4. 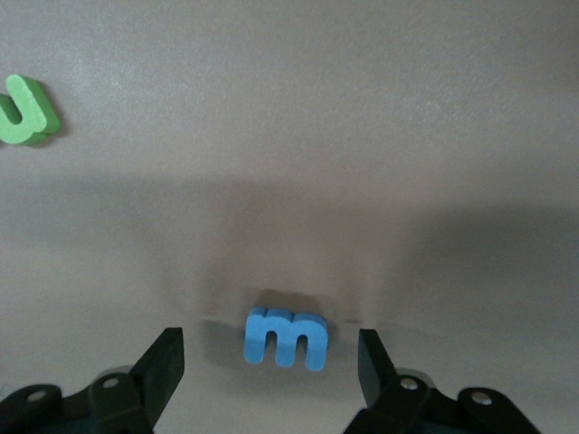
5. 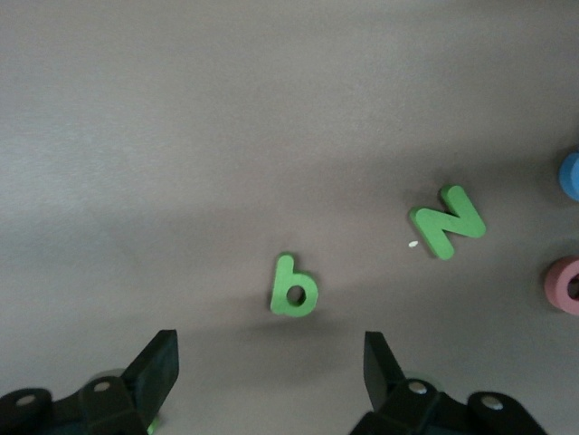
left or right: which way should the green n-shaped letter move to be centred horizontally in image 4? right
